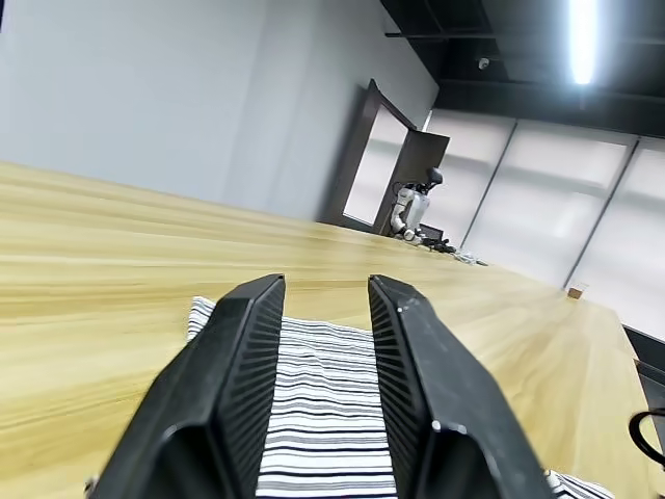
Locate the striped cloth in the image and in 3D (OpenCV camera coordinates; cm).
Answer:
[323,386], at (-1.1, 11.4, 30.0)

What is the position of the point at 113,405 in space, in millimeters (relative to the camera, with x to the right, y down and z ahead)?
(-148, 93, 211)

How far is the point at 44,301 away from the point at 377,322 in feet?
1.095

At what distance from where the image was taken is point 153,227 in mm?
548

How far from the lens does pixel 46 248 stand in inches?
14.27

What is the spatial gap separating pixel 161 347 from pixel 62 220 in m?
0.320

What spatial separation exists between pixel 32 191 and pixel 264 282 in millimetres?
642

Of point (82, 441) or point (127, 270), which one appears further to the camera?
point (127, 270)

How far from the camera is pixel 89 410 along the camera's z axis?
202 mm

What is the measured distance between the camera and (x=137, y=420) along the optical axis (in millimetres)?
54

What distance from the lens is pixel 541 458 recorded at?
29.7cm

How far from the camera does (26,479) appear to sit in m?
0.152

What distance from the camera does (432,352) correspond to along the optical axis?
2.41 inches

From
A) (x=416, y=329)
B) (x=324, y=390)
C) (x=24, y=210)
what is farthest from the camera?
(x=24, y=210)

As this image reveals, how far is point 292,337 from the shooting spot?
0.359 metres

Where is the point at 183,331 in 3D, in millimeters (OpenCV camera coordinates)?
(-148, 63, 309)

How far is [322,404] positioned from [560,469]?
9.08 inches

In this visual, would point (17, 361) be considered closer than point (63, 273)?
Yes
